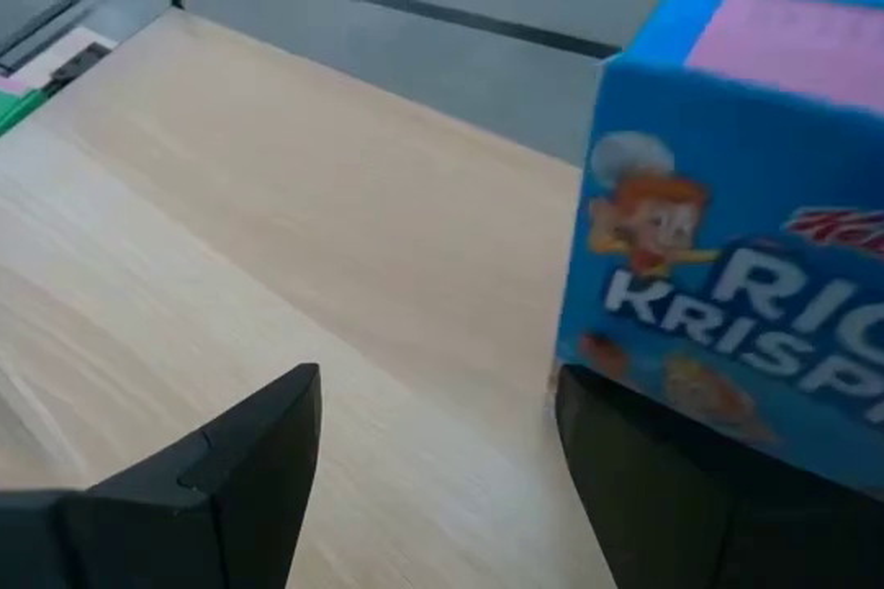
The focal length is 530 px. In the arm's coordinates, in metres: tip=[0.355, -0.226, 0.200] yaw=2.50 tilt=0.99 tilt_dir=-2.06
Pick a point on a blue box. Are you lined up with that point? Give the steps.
Blue box: pixel (747, 311)
Spot straight below the gripper: (471, 466)
Offset right in the image ~ 0.046 m
Offset up in the image ~ -0.009 m (as if seen from straight overhead; perspective puts the point's pixel above the landing spot)
Image right, in the arm's axes = (cos(yaw), sin(yaw)) = (cos(2.50), sin(2.50)) = (-0.801, 0.598)
Image up, in the arm's axes = (-sin(yaw), cos(yaw)) = (-0.598, -0.801)
Move = offset right * image right + offset up * image up = 0.046 * (-0.801, 0.598) + (-0.009) * (-0.598, -0.801) = (-0.031, 0.035) m
Goal = tip + move = (0.355, -0.226) + (-0.031, 0.035) = (0.324, -0.191) m
Length of the move = sqrt((-0.031)**2 + 0.035**2) = 0.047 m
Lined up (within 0.02 m)? 0.047 >= 0.02, so no
